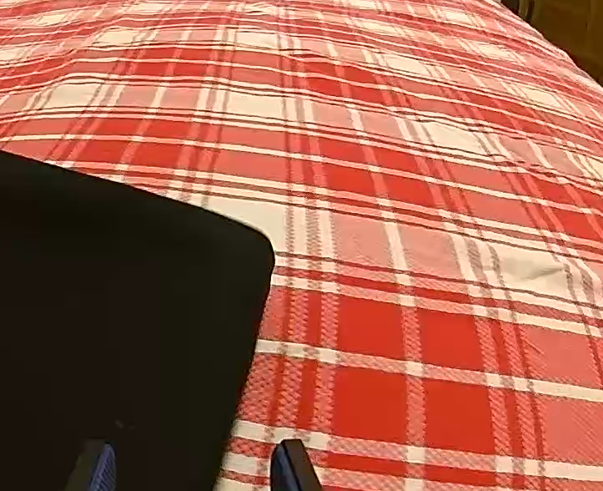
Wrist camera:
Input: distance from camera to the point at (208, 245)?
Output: Roughly 8 inches.
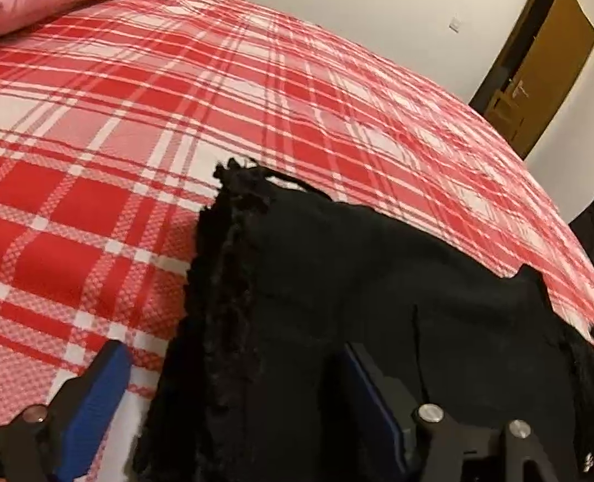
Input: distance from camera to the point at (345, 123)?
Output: Roughly 14 inches.
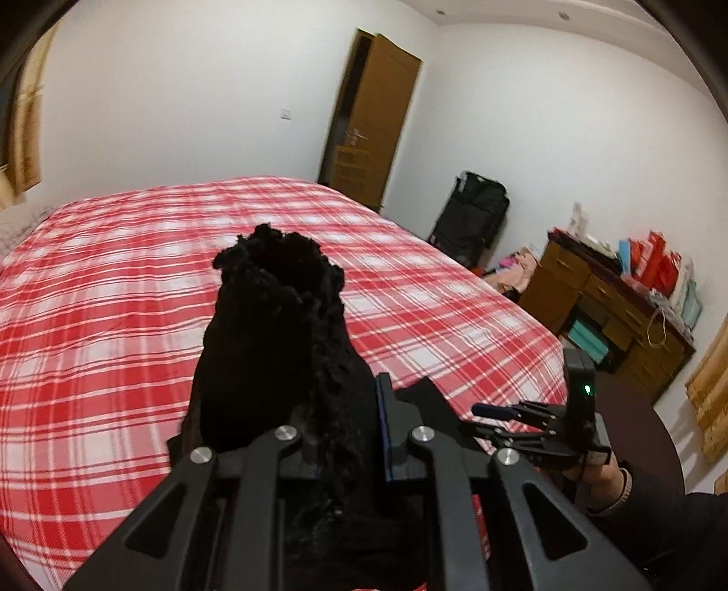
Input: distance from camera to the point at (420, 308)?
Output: Roughly 23 inches.
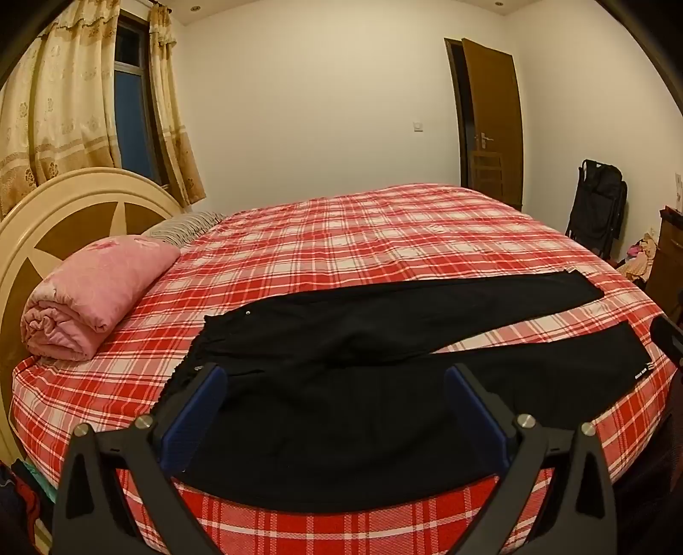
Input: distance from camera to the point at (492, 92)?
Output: Roughly 64 inches.
